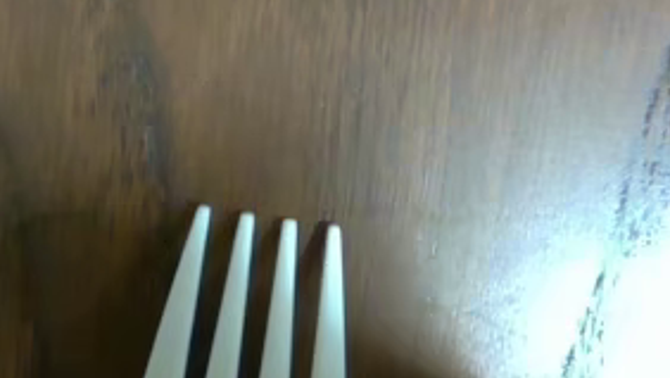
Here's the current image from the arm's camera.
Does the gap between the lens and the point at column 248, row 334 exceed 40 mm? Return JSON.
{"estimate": true}

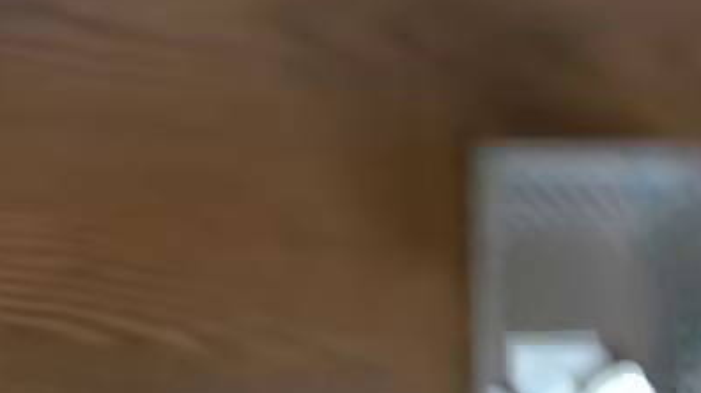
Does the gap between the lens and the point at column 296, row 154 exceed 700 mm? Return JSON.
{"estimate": false}

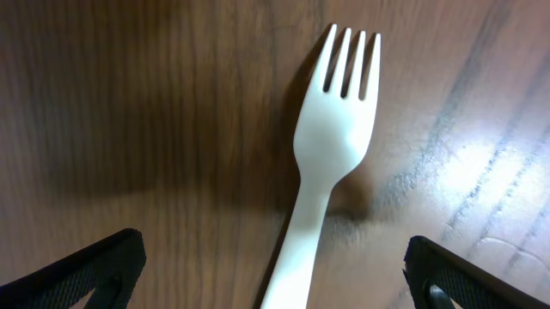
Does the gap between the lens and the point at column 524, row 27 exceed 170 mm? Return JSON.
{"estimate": false}

